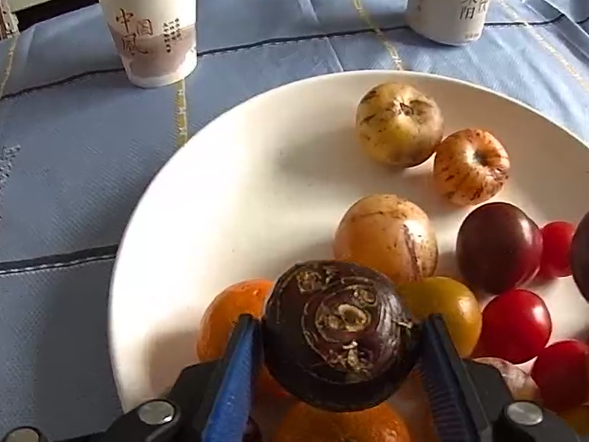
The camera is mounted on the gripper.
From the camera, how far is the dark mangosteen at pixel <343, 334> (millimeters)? Approximately 107 mm.
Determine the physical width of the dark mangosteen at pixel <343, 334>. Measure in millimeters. 39 mm or so.
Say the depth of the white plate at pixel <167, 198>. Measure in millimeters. Approximately 190 mm.
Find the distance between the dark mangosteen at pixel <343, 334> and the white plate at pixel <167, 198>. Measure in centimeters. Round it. Best guess: 12 cm.
